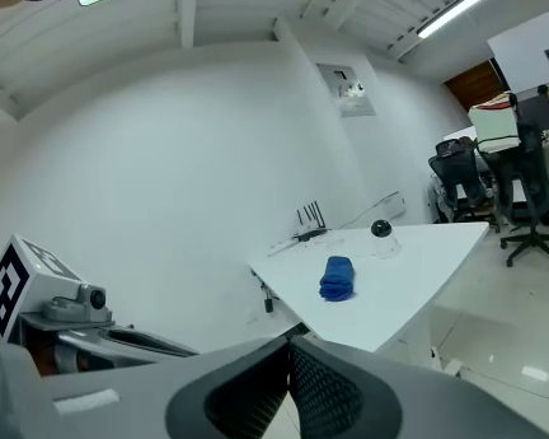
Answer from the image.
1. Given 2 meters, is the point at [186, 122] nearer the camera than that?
Yes.
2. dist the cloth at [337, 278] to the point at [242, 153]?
Roughly 1.26 meters.
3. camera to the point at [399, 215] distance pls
Maybe 1.60 meters.
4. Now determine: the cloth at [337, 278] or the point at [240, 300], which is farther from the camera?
The point at [240, 300] sits farther back.
